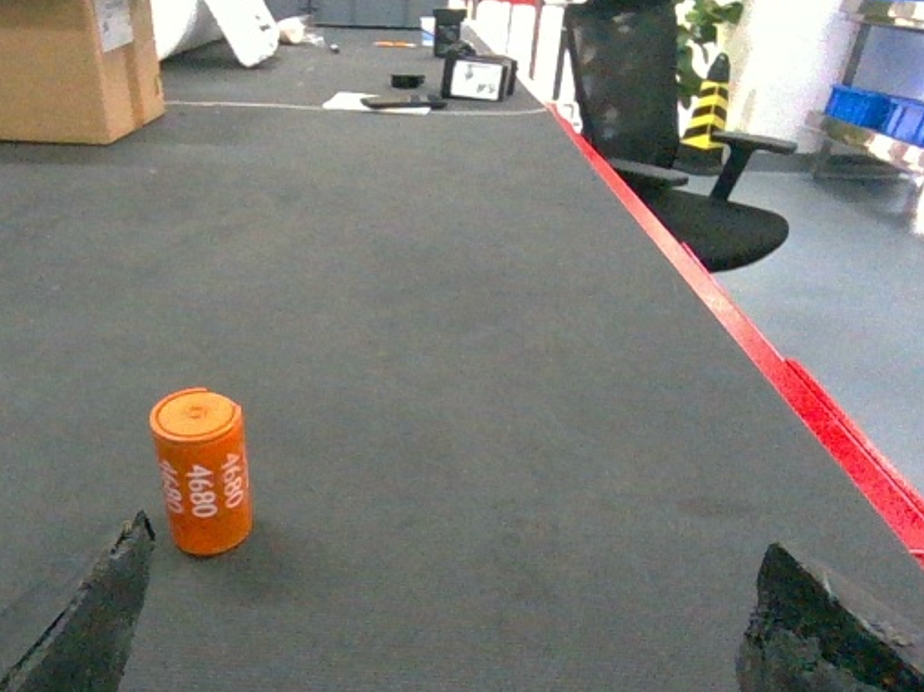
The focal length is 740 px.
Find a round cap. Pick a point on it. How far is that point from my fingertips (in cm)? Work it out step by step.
Where the fingertips would meet: at (427, 544), depth ≈ 10.1 cm
Round cap: at (192, 415), depth ≈ 37.0 cm
Ahead = object depth - fingertip depth = 37.0 - 10.1 = 26.9 cm
Right of the fingertips ≈ -9.5 cm
Down from the fingertips ≈ -0.4 cm
Straight-line distance = sqrt(ahead^2 + right^2 + down^2) = sqrt(26.9^2 + (-9.5)^2 + (-0.4)^2) = 28.5 cm
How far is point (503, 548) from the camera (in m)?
0.408
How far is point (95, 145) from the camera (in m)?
1.162
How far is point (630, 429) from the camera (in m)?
0.513
